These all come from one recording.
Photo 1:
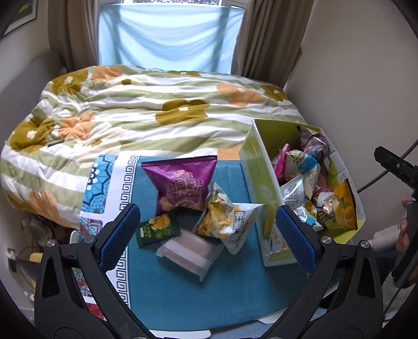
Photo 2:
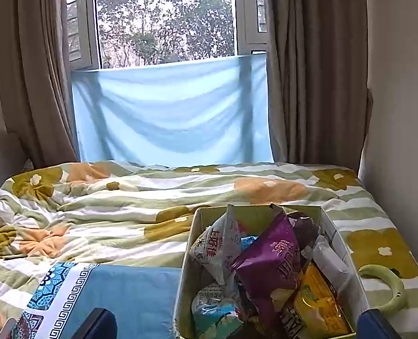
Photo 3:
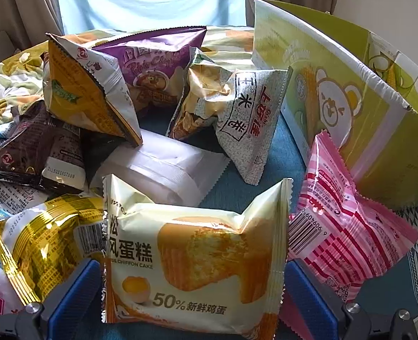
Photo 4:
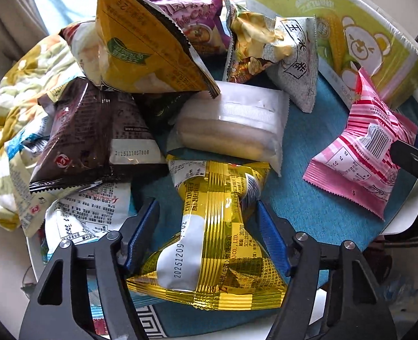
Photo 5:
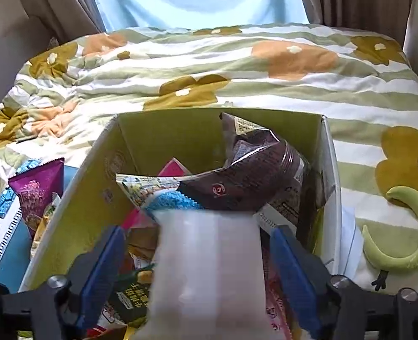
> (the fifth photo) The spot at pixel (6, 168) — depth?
Roughly 779 mm from the viewpoint.
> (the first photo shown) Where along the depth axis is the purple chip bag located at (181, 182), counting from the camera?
I'd say 282 mm.
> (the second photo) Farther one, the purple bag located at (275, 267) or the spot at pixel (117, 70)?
It's the spot at pixel (117, 70).
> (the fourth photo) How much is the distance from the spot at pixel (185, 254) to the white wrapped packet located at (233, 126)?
About 95 mm apart.
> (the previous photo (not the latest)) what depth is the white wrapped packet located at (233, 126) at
The white wrapped packet located at (233, 126) sits about 130 mm away.
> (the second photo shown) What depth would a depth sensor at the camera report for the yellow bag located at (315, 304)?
Depth: 305 mm.
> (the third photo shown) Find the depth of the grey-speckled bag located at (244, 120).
167 mm or so.
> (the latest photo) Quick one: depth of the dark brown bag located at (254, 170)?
The depth is 196 mm.
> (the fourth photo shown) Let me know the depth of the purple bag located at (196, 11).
It's about 123 mm away.
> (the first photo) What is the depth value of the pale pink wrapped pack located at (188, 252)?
Looks like 256 mm.
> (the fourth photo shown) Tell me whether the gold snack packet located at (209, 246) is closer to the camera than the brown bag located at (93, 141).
yep
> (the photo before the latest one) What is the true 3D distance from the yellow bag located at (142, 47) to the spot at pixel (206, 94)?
Around 71 mm, point to point.
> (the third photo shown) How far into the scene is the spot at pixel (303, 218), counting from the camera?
Estimated at 102 mm.
